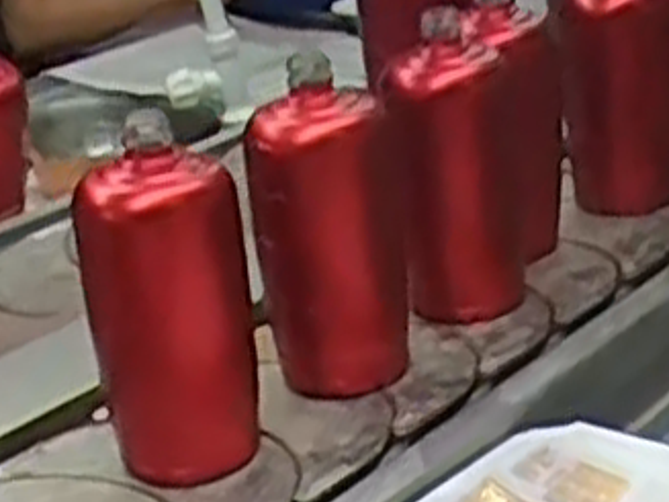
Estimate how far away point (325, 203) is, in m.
0.77
